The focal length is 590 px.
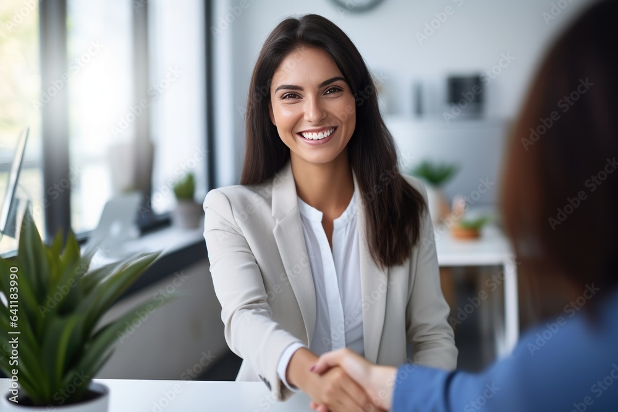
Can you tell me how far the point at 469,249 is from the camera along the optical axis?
2.96 meters

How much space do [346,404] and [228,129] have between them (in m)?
3.79

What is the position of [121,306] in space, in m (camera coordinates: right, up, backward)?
(-0.76, -0.41, -2.41)

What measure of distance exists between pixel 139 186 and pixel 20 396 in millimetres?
2458

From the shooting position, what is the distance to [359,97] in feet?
4.92

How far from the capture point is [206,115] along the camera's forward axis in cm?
440

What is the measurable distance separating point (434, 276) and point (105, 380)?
2.59 feet

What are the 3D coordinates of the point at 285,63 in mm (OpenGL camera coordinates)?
(-57, 349, -1455)

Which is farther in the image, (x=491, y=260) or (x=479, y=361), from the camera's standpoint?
(x=479, y=361)

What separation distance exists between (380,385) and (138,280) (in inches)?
71.5

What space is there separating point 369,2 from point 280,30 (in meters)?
3.76

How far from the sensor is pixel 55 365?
814mm

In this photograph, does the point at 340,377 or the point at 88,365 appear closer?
the point at 88,365

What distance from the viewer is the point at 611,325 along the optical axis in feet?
2.33

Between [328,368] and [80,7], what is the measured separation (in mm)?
2349

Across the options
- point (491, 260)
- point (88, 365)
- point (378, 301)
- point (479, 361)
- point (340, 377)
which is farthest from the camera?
point (479, 361)

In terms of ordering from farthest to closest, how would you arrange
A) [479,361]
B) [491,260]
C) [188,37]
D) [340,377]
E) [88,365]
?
[188,37] → [479,361] → [491,260] → [340,377] → [88,365]

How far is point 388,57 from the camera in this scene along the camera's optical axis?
507cm

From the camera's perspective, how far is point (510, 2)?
195 inches

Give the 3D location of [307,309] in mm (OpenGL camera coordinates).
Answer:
(-4, -241, -1386)

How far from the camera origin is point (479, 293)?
4266mm

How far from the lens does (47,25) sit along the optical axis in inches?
91.6

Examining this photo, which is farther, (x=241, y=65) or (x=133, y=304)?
(x=241, y=65)
